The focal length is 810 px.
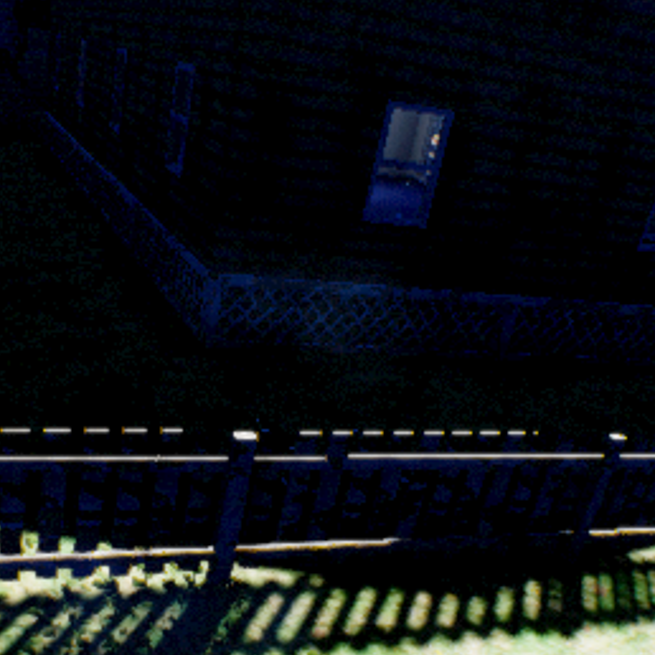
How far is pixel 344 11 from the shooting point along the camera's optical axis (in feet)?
35.5

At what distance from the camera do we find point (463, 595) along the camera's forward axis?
22.4ft

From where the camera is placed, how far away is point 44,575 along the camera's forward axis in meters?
5.61

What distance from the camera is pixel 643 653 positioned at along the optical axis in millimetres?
6586

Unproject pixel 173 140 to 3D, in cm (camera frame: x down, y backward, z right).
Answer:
(-292, -1342, -257)

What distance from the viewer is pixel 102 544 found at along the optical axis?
6242 millimetres

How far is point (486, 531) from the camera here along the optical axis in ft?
23.9

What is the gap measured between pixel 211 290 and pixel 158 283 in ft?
9.46

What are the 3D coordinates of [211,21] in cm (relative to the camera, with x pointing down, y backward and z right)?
(-409, -1168, -168)

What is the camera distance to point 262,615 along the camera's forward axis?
5923 mm

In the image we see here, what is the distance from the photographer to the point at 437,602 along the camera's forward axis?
662 centimetres

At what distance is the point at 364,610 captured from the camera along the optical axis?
6.29m

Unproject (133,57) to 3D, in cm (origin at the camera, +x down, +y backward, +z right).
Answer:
(-506, -1606, -384)
